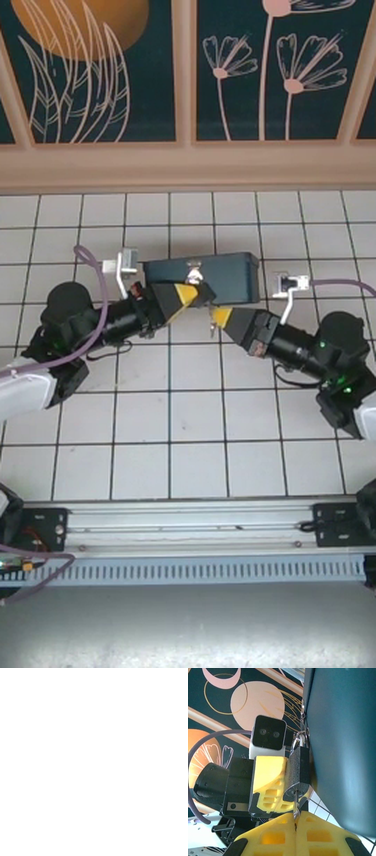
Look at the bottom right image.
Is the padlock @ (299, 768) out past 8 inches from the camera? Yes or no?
no
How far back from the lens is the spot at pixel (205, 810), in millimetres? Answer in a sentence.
From the viewpoint of this photo, the spot at pixel (205, 810) is 620 millimetres away.
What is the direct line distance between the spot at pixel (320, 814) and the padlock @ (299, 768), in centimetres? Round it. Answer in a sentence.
The padlock @ (299, 768) lies at a distance from the spot at pixel (320, 814) of about 50 centimetres.
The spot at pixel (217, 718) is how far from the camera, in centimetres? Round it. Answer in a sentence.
Looking through the camera, the spot at pixel (217, 718) is about 71 centimetres away.
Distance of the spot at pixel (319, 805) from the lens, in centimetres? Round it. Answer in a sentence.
In camera coordinates, the spot at pixel (319, 805) has a depth of 57 centimetres.
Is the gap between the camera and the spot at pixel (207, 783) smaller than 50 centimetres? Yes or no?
yes
